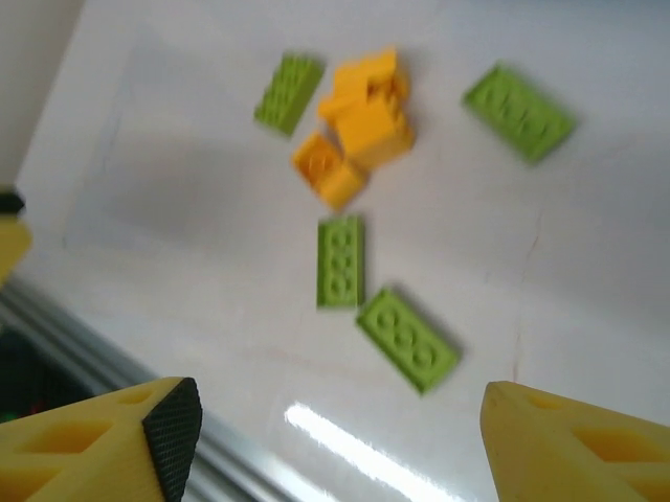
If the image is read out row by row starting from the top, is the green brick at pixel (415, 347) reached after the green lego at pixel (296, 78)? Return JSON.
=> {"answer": "yes"}
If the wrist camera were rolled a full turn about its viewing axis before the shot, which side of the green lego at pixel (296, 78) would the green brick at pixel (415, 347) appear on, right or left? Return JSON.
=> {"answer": "right"}
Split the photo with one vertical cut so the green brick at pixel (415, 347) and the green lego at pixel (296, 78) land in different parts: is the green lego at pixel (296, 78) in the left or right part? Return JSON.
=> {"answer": "left"}
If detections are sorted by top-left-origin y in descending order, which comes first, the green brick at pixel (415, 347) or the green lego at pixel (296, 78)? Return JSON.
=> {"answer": "the green brick"}
